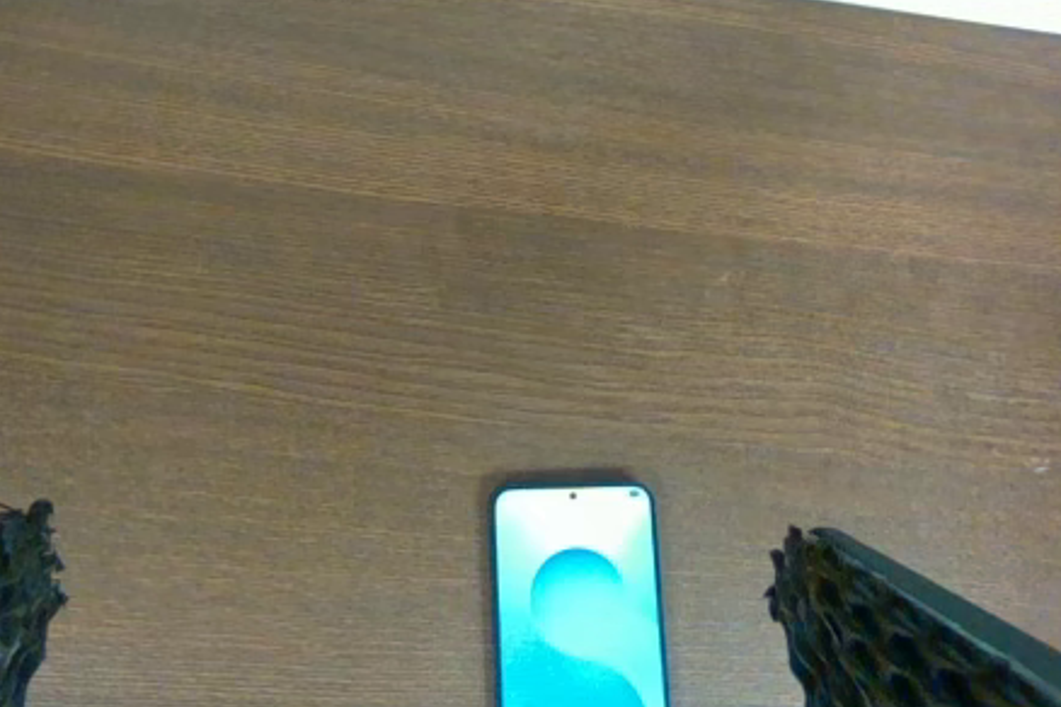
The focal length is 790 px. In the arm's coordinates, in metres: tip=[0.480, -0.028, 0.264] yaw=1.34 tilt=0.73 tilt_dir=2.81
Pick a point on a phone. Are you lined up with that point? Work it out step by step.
Phone: at (577, 558)
Where the gripper would land if it went straight down: (371, 516)
Offset right in the image: about 0.092 m
Offset up in the image: about -0.017 m
Image right, in the arm's axes = (cos(yaw), sin(yaw)) = (cos(1.34), sin(1.34)) = (0.229, 0.973)
Image up, in the arm's axes = (-sin(yaw), cos(yaw)) = (-0.973, 0.229)
Move = offset right * image right + offset up * image up = 0.092 * (0.229, 0.973) + (-0.017) * (-0.973, 0.229) = (0.038, 0.086) m
New position = tip + move = (0.480, -0.028) + (0.038, 0.086) = (0.518, 0.058) m
Length of the move = sqrt(0.038^2 + 0.086^2) = 0.094 m
Lined up (within 0.02 m)? 0.094 >= 0.02, so no
